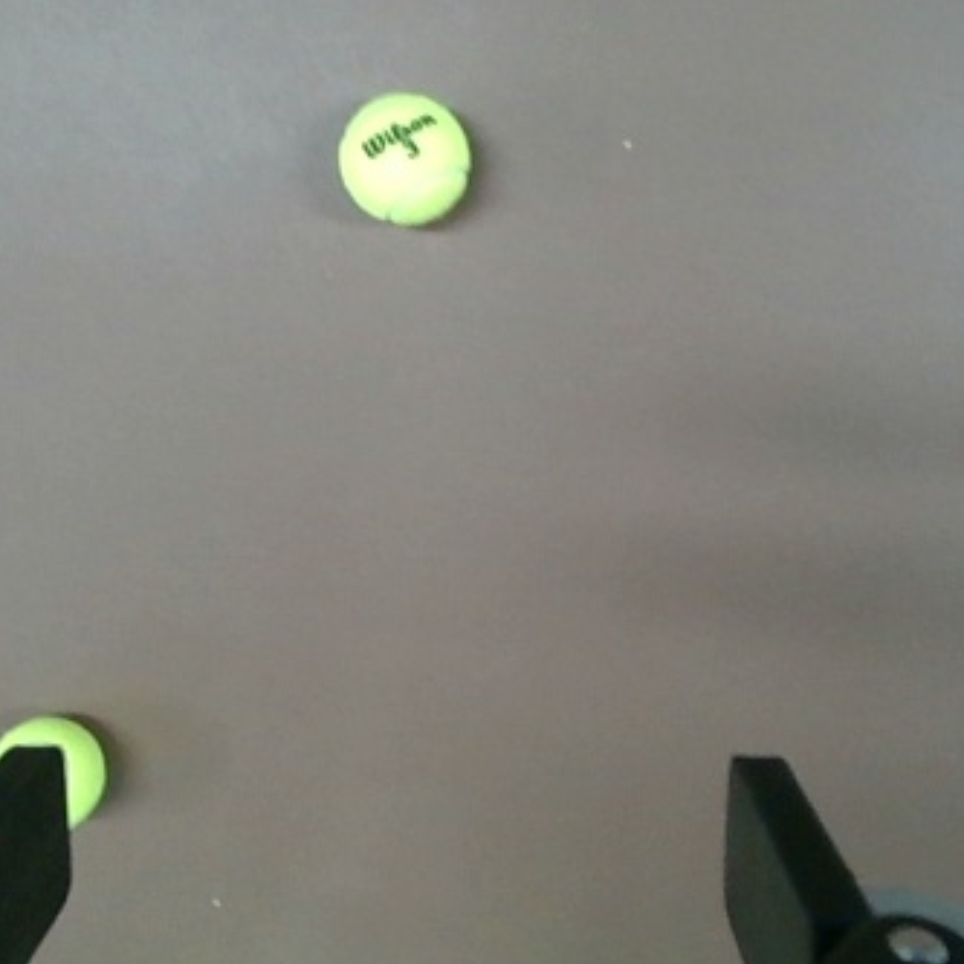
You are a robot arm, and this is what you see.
| the printed tennis ball at [406, 163] real width | 6.8 centimetres |
